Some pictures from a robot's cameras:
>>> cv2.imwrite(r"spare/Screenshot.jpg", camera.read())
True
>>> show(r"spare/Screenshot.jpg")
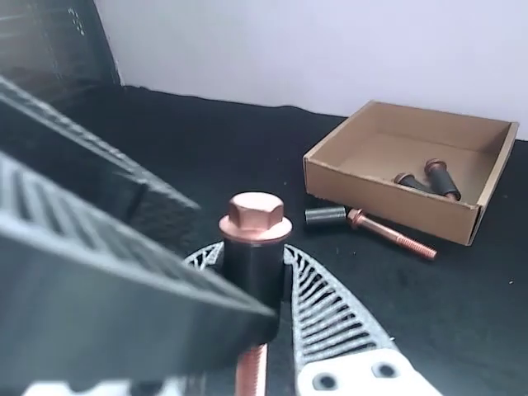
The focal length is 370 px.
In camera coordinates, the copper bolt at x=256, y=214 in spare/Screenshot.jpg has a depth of 10.6 centimeters.
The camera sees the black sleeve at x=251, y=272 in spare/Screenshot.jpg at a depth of 11.2 centimeters.
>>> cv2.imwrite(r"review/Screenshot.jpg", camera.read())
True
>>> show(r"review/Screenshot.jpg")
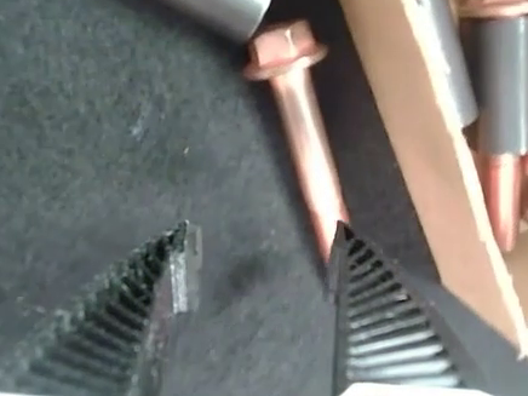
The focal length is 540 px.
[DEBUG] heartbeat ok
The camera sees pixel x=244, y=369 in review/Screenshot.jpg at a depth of 16.0 centimeters.
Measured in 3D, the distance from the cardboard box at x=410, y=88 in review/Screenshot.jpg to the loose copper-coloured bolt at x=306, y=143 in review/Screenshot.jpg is 2.9 centimeters.
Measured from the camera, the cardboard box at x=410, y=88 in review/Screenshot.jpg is 12.1 centimeters away.
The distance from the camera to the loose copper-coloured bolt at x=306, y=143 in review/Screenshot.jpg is 13.7 centimeters.
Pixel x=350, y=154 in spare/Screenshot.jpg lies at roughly 41.0 centimeters from the camera.
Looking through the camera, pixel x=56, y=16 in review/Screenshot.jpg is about 12.3 centimeters away.
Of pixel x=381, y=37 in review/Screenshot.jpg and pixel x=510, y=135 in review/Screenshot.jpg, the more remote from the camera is pixel x=510, y=135 in review/Screenshot.jpg.
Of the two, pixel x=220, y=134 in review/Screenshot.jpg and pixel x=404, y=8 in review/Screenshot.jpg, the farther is pixel x=220, y=134 in review/Screenshot.jpg.
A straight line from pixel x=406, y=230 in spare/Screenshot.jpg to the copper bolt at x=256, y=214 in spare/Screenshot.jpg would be 23.7 centimeters long.
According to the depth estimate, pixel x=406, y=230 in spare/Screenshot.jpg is 31.1 centimeters from the camera.
